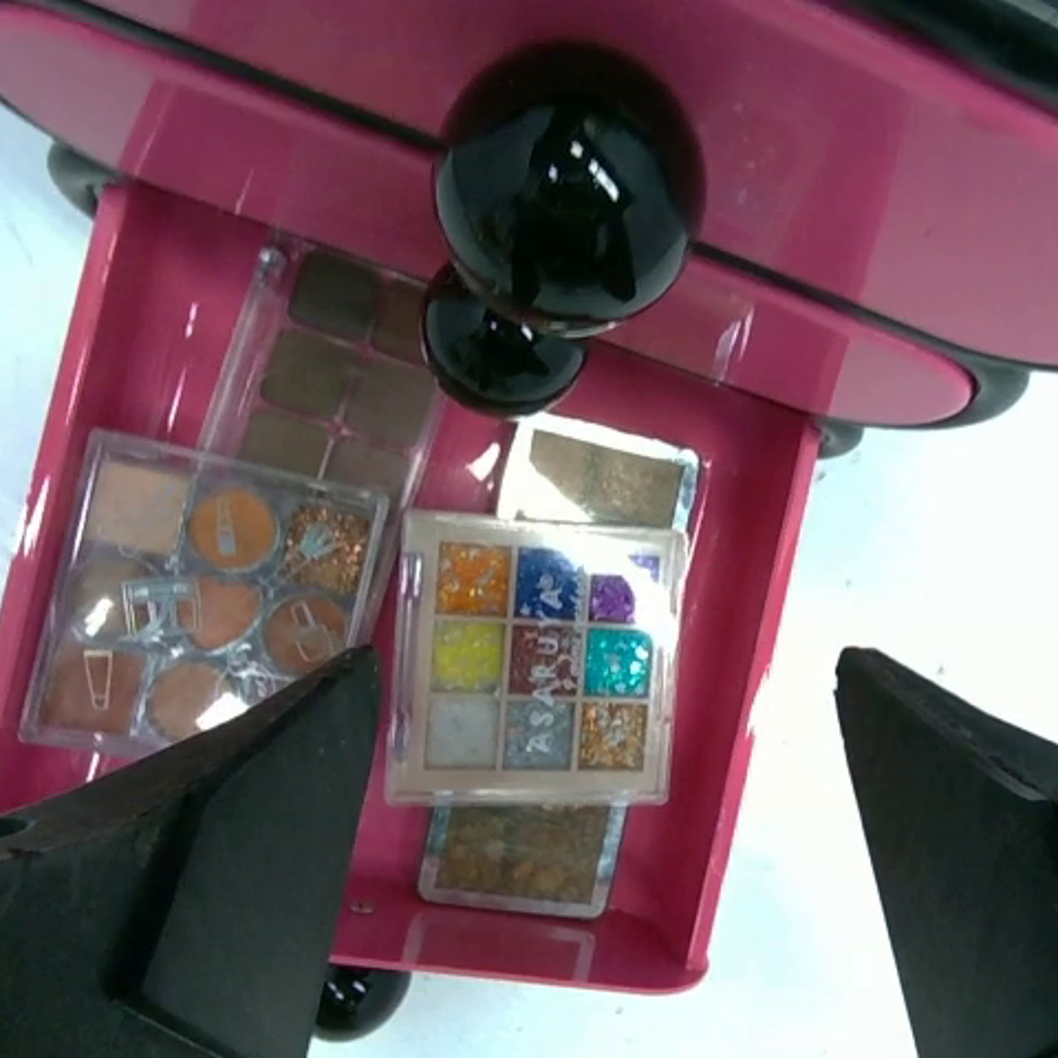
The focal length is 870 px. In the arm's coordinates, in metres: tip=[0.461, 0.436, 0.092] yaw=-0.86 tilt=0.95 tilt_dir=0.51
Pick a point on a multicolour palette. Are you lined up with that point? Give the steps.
Multicolour palette: pixel (541, 657)
Where the gripper would land, going straight down: (536, 651)
Error right in the image ≈ 0.001 m
Error up in the image ≈ -0.002 m
Image right, in the arm's axes = (cos(yaw), sin(yaw)) = (cos(-0.86), sin(-0.86)) = (0.652, -0.758)
Image up, in the arm's axes = (-sin(yaw), cos(yaw)) = (0.758, 0.652)
Move = error right × image right + error up × image up = 0.001 × (0.652, -0.758) + (-0.002) × (0.758, 0.652) = (-0.001, -0.002) m
Goal = tip + move = (0.461, 0.436) + (-0.001, -0.002) = (0.460, 0.434) m
Distance to move = √((-0.001)² + (-0.002)²) = 0.002 m
Lined up (within 0.02 m)? 0.002 < 0.02, so yes
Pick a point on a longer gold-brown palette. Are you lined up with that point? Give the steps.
Longer gold-brown palette: pixel (525, 851)
Where the gripper would land, going straight down: (536, 651)
Error right in the image ≈ 0.000 m
Error up in the image ≈ -0.053 m
Image right, in the arm's axes = (cos(yaw), sin(yaw)) = (cos(-0.86), sin(-0.86)) = (0.652, -0.758)
Image up, in the arm's axes = (-sin(yaw), cos(yaw)) = (0.758, 0.652)
Move = error right × image right + error up × image up = 0.000 × (0.652, -0.758) + (-0.053) × (0.758, 0.652) = (-0.040, -0.035) m
Goal = tip + move = (0.461, 0.436) + (-0.040, -0.035) = (0.421, 0.401) m
Distance to move = √((-0.040)² + (-0.035)²) = 0.053 m
Lined up (within 0.02 m)? 0.053 ≥ 0.02, so no
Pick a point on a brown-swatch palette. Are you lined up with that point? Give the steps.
Brown-swatch palette: pixel (331, 353)
Where the gripper would land, going straight down: (536, 651)
Error right in the image ≈ -0.050 m
Error up in the image ≈ 0.075 m
Image right, in the arm's axes = (cos(yaw), sin(yaw)) = (cos(-0.86), sin(-0.86)) = (0.652, -0.758)
Image up, in the arm's axes = (-sin(yaw), cos(yaw)) = (0.758, 0.652)
Move = error right × image right + error up × image up = -0.050 × (0.652, -0.758) + 0.075 × (0.758, 0.652) = (0.024, 0.087) m
Goal = tip + move = (0.461, 0.436) + (0.024, 0.087) = (0.485, 0.523) m
Distance to move = √(0.024² + 0.087²) = 0.090 m
Lined up (within 0.02 m)? 0.090 ≥ 0.02, so no
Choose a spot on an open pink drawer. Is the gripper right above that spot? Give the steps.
Open pink drawer: pixel (721, 640)
Where the gripper would land, going straight down: (536, 651)
Error right in the image ≈ 0.054 m
Error up in the image ≈ 0.001 m
Image right, in the arm's axes = (cos(yaw), sin(yaw)) = (cos(-0.86), sin(-0.86)) = (0.652, -0.758)
Image up, in the arm's axes = (-sin(yaw), cos(yaw)) = (0.758, 0.652)
Move = error right × image right + error up × image up = 0.054 × (0.652, -0.758) + 0.001 × (0.758, 0.652) = (0.036, -0.040) m
Goal = tip + move = (0.461, 0.436) + (0.036, -0.040) = (0.497, 0.396) m
Distance to move = √(0.036² + (-0.040)²) = 0.054 m
Lined up (within 0.02 m)? 0.054 ≥ 0.02, so no
